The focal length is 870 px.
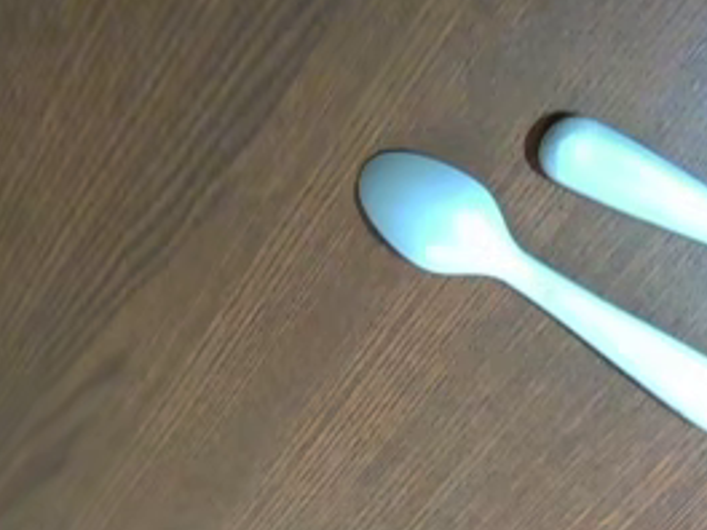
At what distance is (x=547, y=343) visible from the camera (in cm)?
30.9

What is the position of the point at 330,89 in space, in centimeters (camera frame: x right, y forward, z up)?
(-0.8, 28.9, 5.6)

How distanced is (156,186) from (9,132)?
54mm

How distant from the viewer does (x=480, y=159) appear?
0.29m

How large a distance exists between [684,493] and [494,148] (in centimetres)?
14.6

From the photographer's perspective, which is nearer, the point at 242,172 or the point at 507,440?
the point at 242,172

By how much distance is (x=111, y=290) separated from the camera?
12.17 inches

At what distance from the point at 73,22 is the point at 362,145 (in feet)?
0.34

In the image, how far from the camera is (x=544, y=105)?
28.8 cm

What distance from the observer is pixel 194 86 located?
0.950ft

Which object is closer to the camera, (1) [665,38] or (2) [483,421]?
(1) [665,38]

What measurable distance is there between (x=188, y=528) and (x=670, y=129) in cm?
22.6

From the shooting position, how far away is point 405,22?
283mm

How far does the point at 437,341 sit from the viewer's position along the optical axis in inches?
12.19

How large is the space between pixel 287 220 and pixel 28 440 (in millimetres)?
136

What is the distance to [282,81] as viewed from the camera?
0.29m

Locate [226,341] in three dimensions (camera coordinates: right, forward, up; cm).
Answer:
(-4.7, 31.2, -2.8)

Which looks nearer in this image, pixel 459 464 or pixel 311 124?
pixel 311 124

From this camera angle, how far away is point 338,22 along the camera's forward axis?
28.3 centimetres

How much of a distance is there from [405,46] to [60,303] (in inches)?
5.94

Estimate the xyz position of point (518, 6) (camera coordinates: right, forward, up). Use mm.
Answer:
(50, 281, 79)
